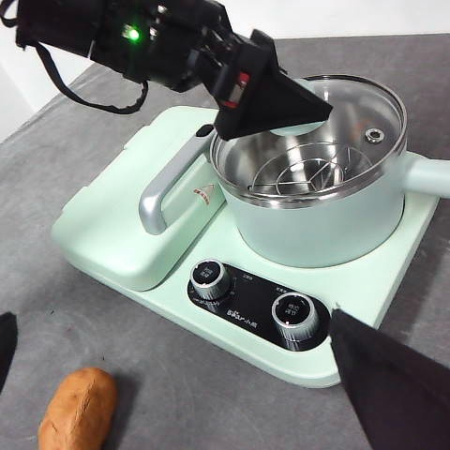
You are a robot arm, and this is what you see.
Q: From the viewpoint of someone facing the lens, which side is the lid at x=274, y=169 on when compared to the potato, right or left?
A: left
Q: Looking at a transparency of this image from the side where it reads correctly, is the potato to the right or left?
A: left
Q: With y pointing up, when moving the mouse from the lid to the potato, is the vertical offset negative or positive?
A: negative
